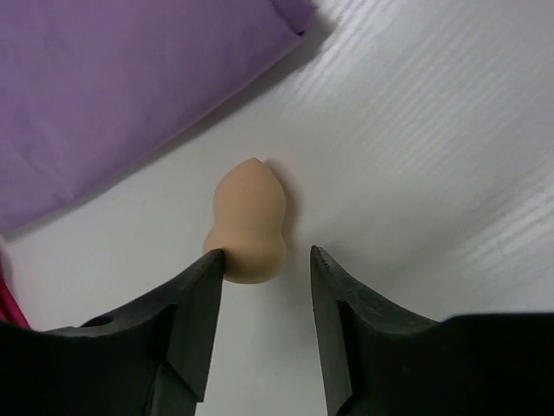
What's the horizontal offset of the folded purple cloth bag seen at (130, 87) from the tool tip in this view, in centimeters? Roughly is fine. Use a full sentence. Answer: Laterally, the folded purple cloth bag seen at (130, 87) lies away from the gripper tips by 6 cm to the left.
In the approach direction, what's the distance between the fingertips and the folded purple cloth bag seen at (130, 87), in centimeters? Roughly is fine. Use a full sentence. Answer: The remaining forward travel before the fingers are even with the folded purple cloth bag seen at (130, 87) is 6 cm.
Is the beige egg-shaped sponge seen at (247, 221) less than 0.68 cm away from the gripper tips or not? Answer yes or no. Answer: no
